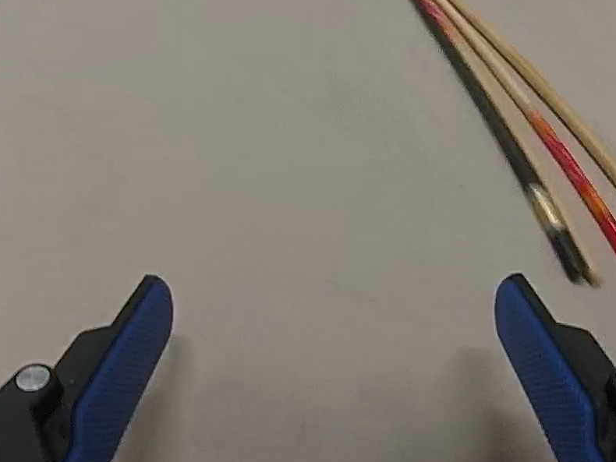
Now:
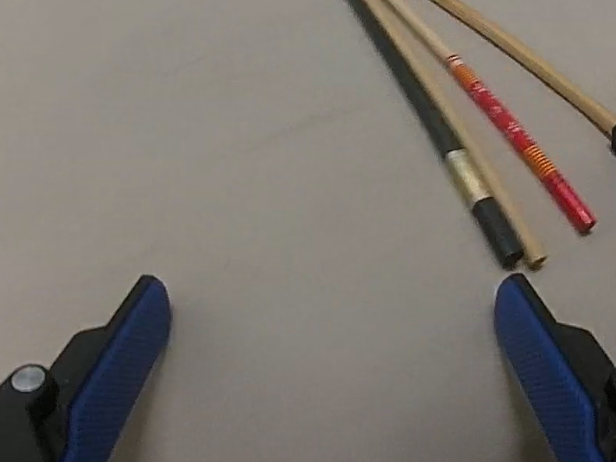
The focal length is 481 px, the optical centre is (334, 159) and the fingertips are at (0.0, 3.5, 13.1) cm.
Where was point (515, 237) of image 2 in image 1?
[582, 260]
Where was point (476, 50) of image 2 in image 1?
[547, 103]
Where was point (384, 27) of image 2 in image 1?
[474, 74]
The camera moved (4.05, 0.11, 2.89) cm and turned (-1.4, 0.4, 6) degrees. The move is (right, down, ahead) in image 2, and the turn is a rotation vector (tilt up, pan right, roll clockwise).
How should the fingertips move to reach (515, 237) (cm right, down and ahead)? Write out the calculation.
Match in image 1: (582, 260)
Lens distortion: too large to triangulate
Depth ≈ 12.7 cm
Right of the camera ≈ 5.1 cm
Down from the camera ≈ 2.2 cm
From the fingertips = (right, down, depth) - fingertips = (5.1, 2.2, 12.7) - (0.0, 3.5, 13.1) = (5.1, -1.3, -0.4) cm
Would closing now pinch that exact spot? no
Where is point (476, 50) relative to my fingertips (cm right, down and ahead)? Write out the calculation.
Match in image 1: (547, 103)
Lens distortion: too large to triangulate
Depth ≈ 20.0 cm
Right of the camera ≈ 6.2 cm
Down from the camera ≈ -4.8 cm
From the fingertips = (right, down, depth) - fingertips = (6.2, -4.8, 20.0) - (0.0, 3.5, 13.1) = (6.2, -8.3, 6.9) cm
Would closing now pinch that exact spot? no
